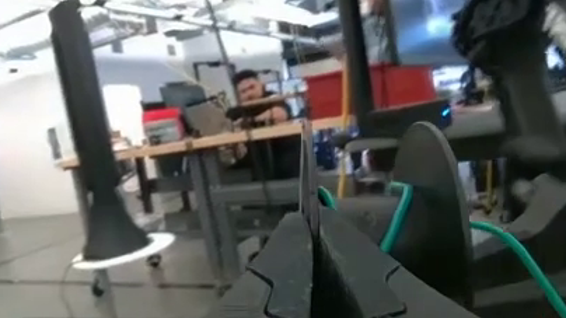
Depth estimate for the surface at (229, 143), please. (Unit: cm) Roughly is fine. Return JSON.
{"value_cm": 238}
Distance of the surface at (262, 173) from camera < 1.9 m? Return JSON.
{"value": false}
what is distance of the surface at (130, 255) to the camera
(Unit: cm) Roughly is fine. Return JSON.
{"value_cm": 162}
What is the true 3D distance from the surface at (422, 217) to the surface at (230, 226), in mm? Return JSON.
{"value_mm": 2408}
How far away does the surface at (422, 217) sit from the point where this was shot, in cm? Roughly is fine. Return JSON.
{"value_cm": 14}
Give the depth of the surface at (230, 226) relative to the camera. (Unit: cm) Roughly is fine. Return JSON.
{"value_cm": 249}
